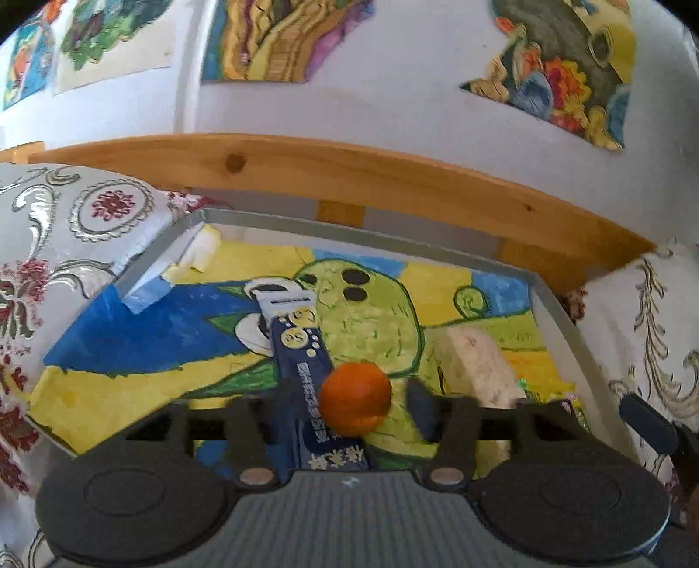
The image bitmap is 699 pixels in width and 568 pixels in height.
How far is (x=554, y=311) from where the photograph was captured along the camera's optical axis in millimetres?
258

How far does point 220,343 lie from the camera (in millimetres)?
204

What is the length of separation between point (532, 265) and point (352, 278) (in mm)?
188

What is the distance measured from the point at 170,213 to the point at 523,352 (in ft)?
1.070

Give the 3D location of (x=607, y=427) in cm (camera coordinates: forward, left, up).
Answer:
(16.0, -17.6, -8.7)

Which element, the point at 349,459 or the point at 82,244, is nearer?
the point at 349,459

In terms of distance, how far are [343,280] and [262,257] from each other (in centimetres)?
7.8

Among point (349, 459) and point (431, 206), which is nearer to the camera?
point (349, 459)

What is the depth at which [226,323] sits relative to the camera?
0.722 ft

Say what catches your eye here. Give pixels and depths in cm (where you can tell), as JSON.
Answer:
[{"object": "dark blue pack", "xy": [306, 363], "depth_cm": 18.7}, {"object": "flowery cloth", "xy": [66, 227]}, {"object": "orange", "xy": [356, 400], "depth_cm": 13.3}, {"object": "wooden rail", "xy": [350, 171], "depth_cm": 27.1}, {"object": "gray tray", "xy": [564, 315], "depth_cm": 24.5}, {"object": "pale snack", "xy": [472, 363], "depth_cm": 18.6}]

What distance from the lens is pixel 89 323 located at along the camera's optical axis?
0.151 metres

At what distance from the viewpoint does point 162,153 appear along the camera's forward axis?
26.2cm

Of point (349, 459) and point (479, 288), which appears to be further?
point (479, 288)

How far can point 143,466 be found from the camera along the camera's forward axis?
0.053m

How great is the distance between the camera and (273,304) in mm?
236

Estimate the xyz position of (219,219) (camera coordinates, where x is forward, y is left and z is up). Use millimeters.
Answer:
(288, 129, 80)

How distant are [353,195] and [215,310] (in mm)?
156

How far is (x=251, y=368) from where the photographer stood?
0.634ft
